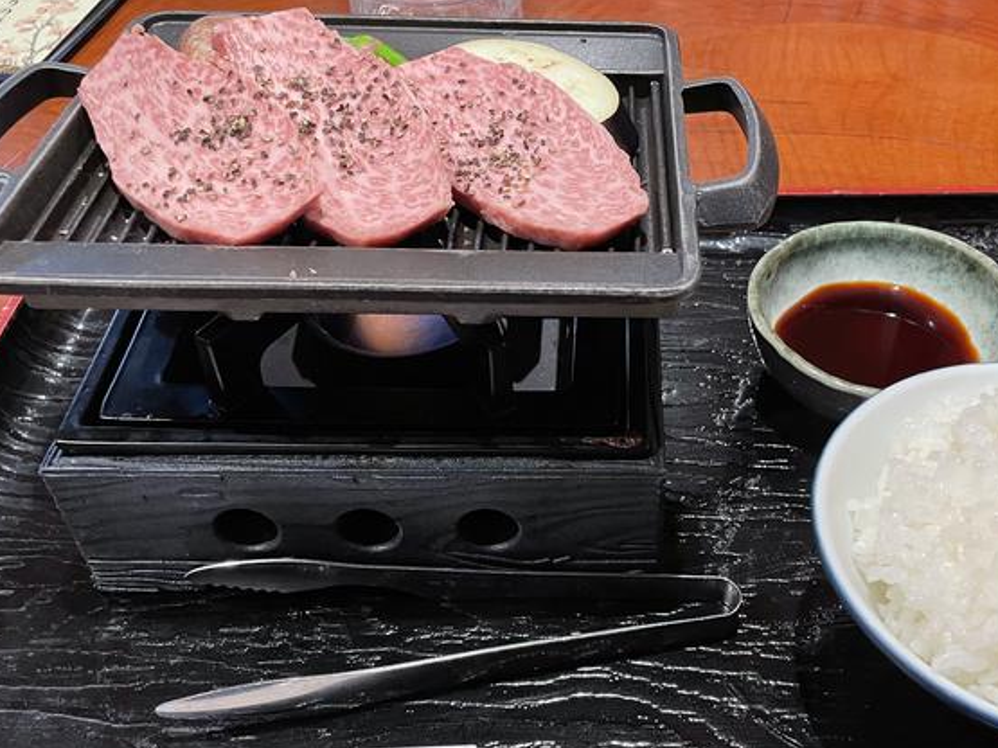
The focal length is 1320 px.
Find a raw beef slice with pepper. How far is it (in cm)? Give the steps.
Location: (527, 151)
Edges: (410, 62), (623, 229)
Apparent size = √((623 - 410)² + (229 - 62)²) = 271 px
Real size ≈ 7.1 cm
Depth = focal length · real size / apparent size = 1320 · 7.1 / 271 = 34.6 cm
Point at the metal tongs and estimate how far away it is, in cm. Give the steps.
Location: (464, 660)
Edges: (157, 709), (739, 601)
Apparent size = √((739 - 157)² + (709 - 601)²) = 592 px
Real size ≈ 16.0 cm
Depth = focal length · real size / apparent size = 1320 · 16.0 / 592 = 35.7 cm
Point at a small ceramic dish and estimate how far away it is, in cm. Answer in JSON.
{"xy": [880, 265], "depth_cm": 44.9}
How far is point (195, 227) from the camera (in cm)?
32.1
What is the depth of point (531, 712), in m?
0.345
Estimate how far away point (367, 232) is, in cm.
32.1
